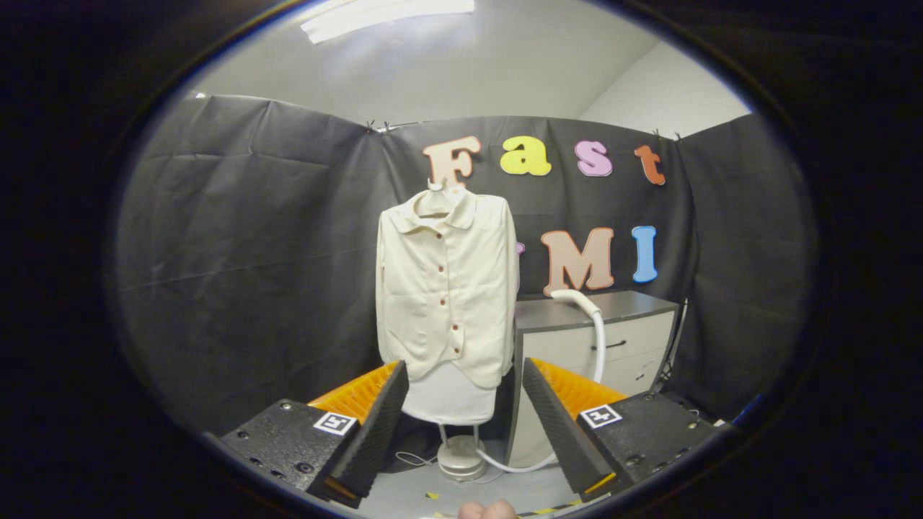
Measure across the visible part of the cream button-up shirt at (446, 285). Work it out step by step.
Physical size ≈ 42.6 cm
Edge pixels: (375, 282), (517, 289)
Size in the image = √((517 - 375)² + (289 - 282)²) = 142 px
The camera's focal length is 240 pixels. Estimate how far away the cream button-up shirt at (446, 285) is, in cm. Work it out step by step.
Depth = focal length × physical size / size in the image = 240 × 42.6 / 142 = 72.0 cm
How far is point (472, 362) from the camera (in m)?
0.61
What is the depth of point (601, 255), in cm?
94.6
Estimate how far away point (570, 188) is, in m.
0.94
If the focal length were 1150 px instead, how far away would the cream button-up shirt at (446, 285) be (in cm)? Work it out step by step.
Depth = focal length × physical size / size in the image = 1150 × 42.6 / 142 = 345.0 cm
